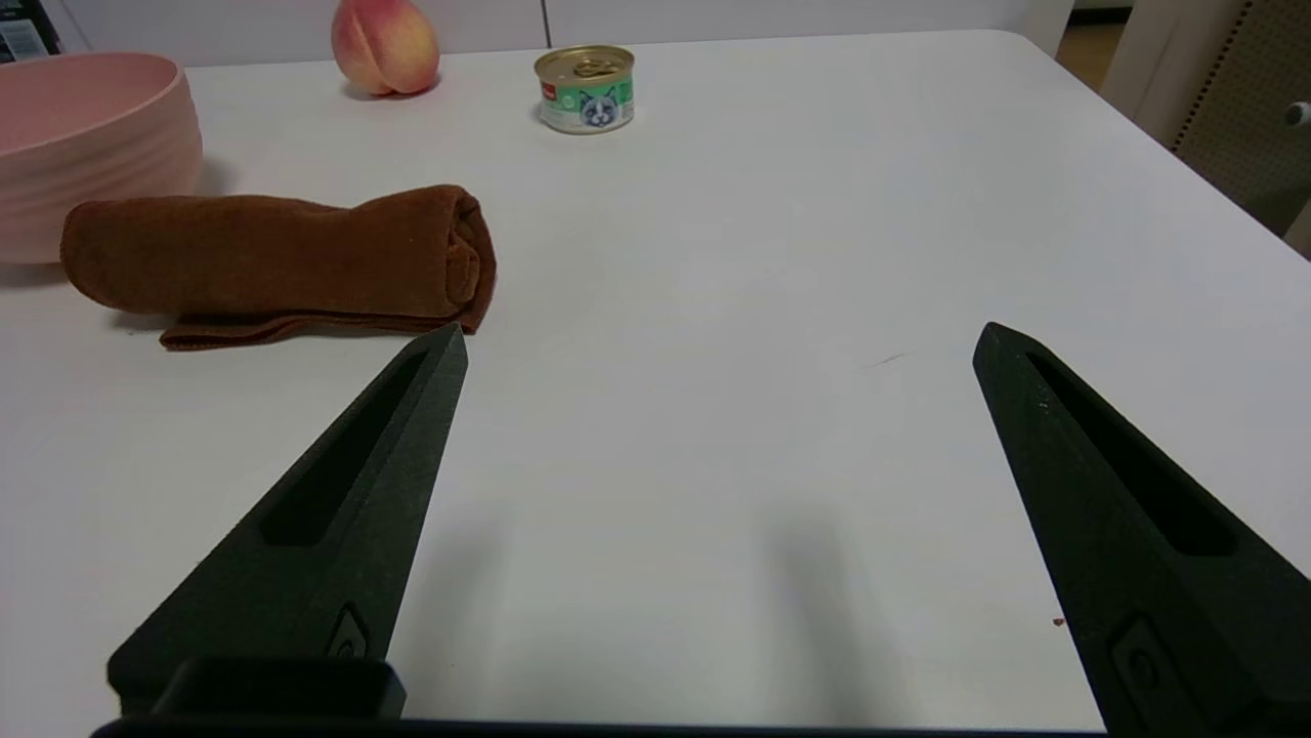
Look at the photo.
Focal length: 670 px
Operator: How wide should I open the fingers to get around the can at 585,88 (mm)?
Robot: 61mm.
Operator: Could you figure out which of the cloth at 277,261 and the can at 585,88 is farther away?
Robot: The can.
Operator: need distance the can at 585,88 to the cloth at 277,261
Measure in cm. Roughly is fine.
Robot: 23cm.
